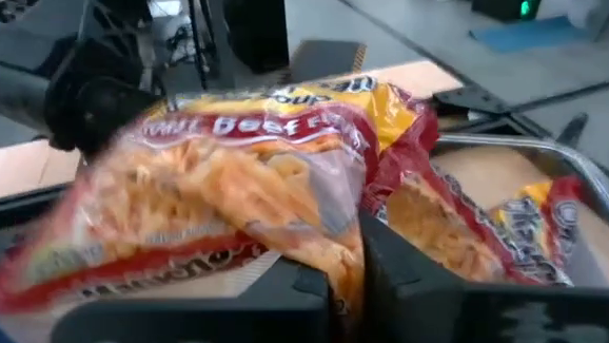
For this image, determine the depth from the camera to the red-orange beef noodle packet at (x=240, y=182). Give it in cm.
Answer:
9.0 cm
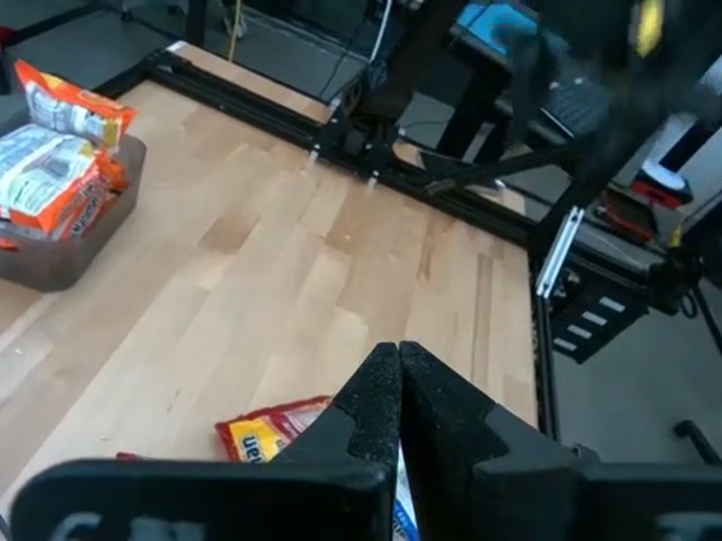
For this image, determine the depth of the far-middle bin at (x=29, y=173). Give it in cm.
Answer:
43.3 cm
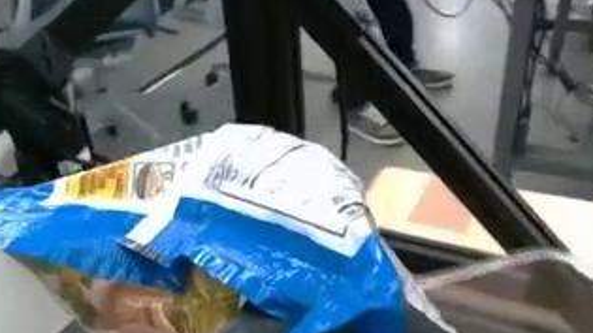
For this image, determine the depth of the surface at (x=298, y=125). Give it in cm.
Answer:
38.5 cm
